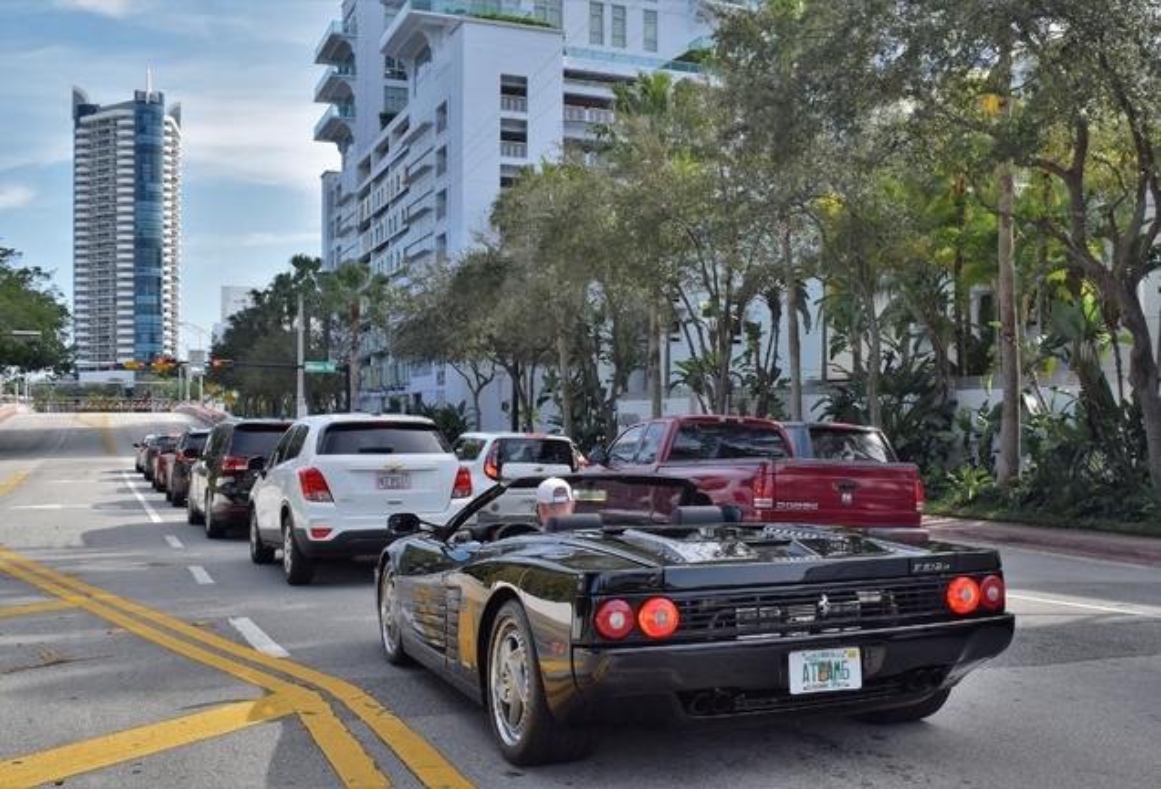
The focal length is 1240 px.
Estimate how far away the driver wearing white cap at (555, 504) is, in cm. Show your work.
Opposite edges: (546, 478), (546, 524)
Actual size ≈ 26.8 cm
Apparent size = 524 - 478 = 46 px
Depth = focal length × actual size / apparent size = 1240 × 26.8 / 46 = 722.4 cm
